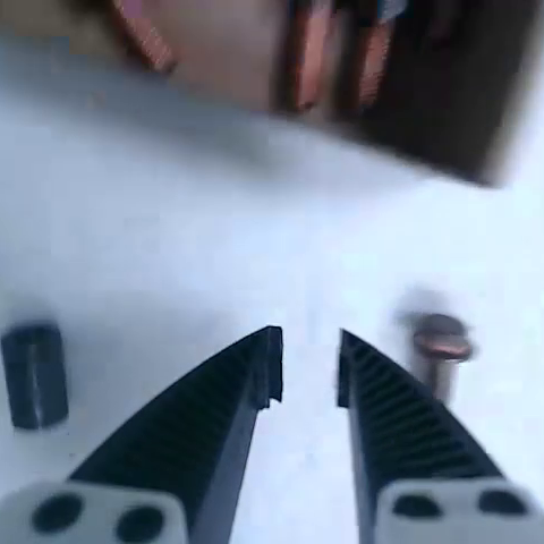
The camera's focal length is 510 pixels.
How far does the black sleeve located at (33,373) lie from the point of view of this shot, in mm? about 164 mm
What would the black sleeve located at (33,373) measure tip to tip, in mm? about 35 mm
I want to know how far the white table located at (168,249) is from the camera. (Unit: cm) about 16.9 cm
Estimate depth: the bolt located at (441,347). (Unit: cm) about 16.1 cm
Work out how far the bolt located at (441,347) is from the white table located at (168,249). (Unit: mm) about 94 mm
